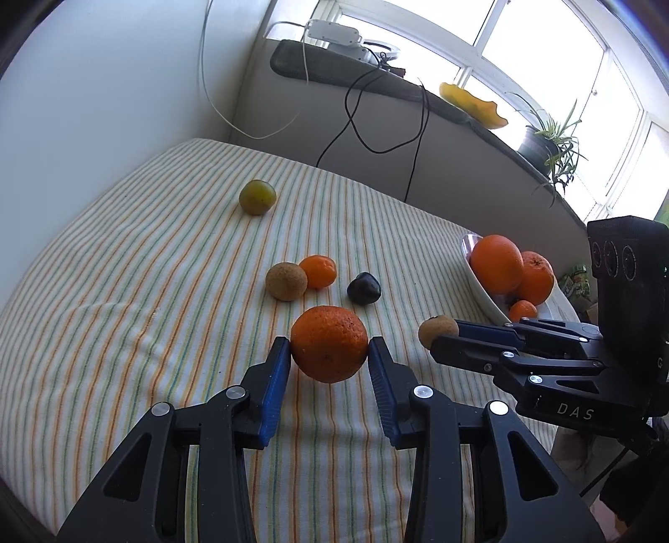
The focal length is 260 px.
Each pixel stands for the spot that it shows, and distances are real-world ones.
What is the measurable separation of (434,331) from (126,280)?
0.201 meters

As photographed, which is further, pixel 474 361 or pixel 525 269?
pixel 525 269

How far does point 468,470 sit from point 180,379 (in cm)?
18.0

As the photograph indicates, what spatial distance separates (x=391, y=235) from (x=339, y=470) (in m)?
0.238

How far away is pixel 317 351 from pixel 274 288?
0.062 metres

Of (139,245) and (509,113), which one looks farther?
(509,113)

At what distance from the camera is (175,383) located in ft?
0.338

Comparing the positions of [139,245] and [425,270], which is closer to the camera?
[139,245]

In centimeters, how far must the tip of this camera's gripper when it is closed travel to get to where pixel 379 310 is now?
7.4

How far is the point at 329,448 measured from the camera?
0.353ft

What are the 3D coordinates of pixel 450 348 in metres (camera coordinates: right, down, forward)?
(0.070, 0.042, 0.135)

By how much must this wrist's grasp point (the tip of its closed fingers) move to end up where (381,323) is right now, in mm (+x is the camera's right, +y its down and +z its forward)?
(38, -1, 51)

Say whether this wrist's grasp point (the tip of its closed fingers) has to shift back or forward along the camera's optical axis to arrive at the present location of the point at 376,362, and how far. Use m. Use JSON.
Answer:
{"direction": "back", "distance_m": 0.030}

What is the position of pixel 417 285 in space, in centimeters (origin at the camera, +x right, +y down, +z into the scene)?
(8.3, 0.8, 23.3)

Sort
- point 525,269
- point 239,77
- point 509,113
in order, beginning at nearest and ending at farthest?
1. point 525,269
2. point 239,77
3. point 509,113

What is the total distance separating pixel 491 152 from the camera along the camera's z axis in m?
0.456

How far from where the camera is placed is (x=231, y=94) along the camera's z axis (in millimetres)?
371

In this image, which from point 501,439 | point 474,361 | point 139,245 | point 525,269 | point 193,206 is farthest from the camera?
point 525,269

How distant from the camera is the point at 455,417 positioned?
0.063m

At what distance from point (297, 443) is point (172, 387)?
0.067 m

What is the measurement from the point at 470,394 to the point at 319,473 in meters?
0.127

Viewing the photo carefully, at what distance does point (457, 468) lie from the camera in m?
0.044

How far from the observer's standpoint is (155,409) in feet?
0.203

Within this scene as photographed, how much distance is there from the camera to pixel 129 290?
0.126 m

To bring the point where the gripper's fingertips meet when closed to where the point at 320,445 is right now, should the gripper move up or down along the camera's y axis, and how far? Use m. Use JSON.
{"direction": "down", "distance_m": 0.049}

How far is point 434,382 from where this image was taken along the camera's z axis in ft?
0.516

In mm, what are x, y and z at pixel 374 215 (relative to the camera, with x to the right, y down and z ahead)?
(53, -73, 295)
